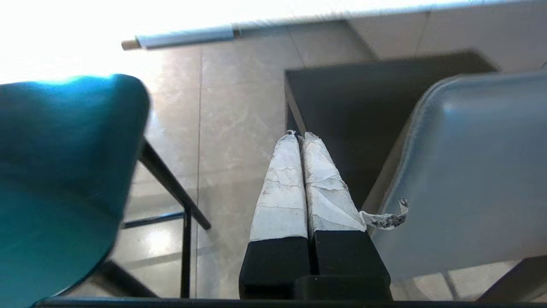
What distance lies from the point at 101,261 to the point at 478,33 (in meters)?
1.131

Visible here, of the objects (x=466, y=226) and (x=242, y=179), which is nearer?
(x=466, y=226)

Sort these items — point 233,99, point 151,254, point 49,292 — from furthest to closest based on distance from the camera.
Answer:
1. point 233,99
2. point 151,254
3. point 49,292

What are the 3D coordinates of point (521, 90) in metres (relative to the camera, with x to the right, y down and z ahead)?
(0.129, -0.035, 0.143)

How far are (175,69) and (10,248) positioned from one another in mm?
1638

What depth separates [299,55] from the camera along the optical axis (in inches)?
69.21

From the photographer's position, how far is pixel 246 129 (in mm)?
1316

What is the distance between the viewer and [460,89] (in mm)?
146

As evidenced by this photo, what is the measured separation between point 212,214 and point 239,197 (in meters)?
0.120

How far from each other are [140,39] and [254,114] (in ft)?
3.486

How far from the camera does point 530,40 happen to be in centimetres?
71.5

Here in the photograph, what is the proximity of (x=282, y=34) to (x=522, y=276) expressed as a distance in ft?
6.165

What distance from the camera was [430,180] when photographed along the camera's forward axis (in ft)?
0.612

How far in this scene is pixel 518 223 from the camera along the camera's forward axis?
0.249m

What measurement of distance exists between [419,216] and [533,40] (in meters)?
0.812

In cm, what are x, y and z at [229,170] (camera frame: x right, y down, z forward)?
(-19.0, 5.2, 115.4)

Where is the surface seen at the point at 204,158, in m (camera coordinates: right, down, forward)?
(-0.307, 0.002, 1.201)

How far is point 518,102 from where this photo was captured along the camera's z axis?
5.65 inches

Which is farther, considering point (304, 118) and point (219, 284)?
point (219, 284)

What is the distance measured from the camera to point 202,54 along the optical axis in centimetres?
180.3

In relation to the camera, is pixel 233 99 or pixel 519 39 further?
pixel 233 99

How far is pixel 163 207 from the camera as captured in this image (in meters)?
1.036

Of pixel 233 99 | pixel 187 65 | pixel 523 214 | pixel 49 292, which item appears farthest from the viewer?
pixel 187 65
